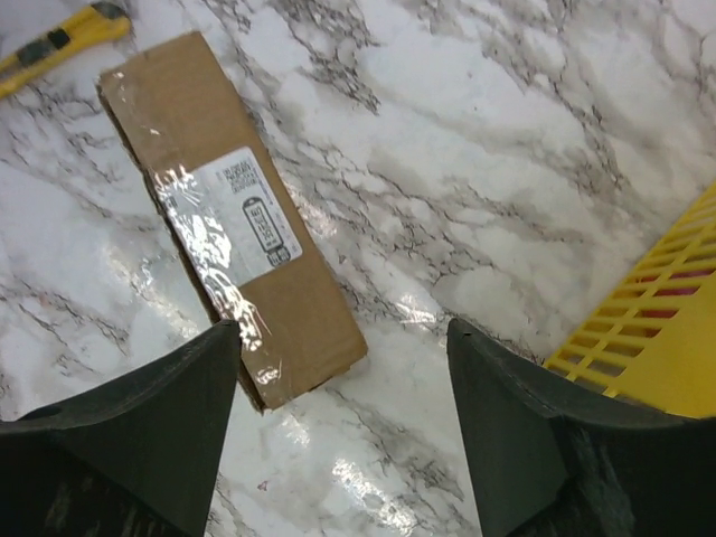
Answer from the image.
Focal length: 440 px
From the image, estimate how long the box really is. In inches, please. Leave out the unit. 9.1
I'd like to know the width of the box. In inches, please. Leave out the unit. 2.8
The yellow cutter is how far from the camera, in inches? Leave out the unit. 13.2
